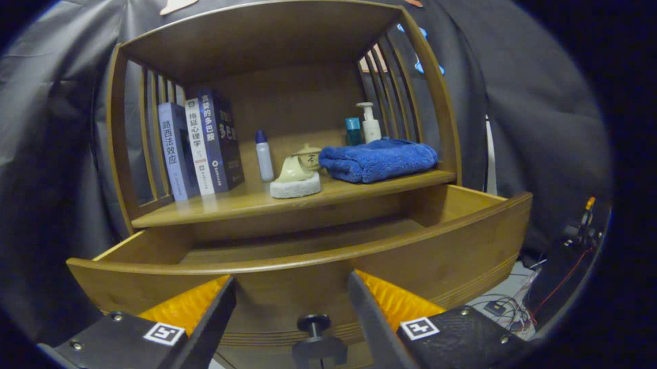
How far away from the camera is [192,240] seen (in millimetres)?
403

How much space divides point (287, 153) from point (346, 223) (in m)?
0.283

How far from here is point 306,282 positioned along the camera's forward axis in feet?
0.461

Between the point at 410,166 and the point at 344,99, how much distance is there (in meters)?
0.390

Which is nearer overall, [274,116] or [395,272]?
[395,272]

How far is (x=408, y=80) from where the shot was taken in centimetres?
39.2

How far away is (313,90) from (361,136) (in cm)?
21.3

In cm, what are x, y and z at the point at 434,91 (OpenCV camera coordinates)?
(18.6, -18.0, 31.7)

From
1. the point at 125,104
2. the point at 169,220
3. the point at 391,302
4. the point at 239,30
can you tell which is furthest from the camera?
the point at 125,104

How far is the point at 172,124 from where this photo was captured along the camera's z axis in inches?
14.61

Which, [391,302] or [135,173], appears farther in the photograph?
[135,173]

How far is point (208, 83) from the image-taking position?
1.745 ft

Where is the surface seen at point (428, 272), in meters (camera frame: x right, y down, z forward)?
(0.087, 0.082, 0.160)

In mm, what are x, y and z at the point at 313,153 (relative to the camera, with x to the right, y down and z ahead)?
(-33, -81, 507)

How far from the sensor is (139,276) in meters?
0.117

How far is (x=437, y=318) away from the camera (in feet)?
0.230

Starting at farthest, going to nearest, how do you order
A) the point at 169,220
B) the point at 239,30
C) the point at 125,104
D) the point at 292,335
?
the point at 125,104 → the point at 239,30 → the point at 169,220 → the point at 292,335

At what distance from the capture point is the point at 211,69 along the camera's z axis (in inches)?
18.02

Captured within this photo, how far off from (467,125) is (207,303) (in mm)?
1036

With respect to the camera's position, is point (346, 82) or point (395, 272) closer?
point (395, 272)

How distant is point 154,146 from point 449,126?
55.9cm

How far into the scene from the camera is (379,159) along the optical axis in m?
0.325

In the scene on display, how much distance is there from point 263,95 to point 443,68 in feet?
2.455
